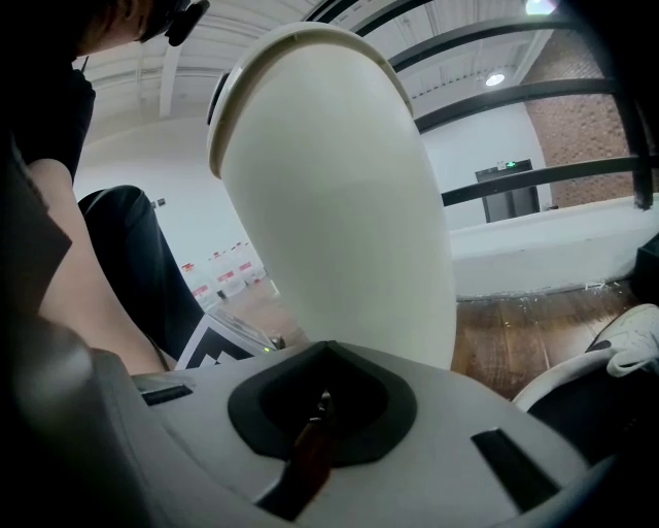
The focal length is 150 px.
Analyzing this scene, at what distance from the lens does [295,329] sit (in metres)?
0.532

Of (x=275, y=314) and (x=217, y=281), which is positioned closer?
(x=275, y=314)

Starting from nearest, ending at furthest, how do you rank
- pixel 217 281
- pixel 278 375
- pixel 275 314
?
pixel 278 375 < pixel 275 314 < pixel 217 281

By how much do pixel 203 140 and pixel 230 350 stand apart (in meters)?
3.298

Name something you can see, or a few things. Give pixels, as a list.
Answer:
- bin (339, 186)

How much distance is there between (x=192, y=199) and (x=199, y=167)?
0.554 m

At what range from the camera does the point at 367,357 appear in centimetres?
8.1

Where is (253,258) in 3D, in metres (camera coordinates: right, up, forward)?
(-1.118, 0.058, 2.198)

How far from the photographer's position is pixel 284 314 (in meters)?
0.688

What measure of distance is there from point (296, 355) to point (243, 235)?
2464mm

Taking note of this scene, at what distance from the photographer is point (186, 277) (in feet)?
5.216

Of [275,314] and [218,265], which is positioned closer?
[275,314]

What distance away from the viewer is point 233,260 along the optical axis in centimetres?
200.3

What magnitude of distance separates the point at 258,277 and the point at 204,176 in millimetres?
1777

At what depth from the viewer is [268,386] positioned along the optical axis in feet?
0.189

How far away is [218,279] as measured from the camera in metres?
1.841

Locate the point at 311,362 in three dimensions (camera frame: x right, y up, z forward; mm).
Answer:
(-10, -60, 84)

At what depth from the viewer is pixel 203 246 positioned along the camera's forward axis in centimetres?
177.6
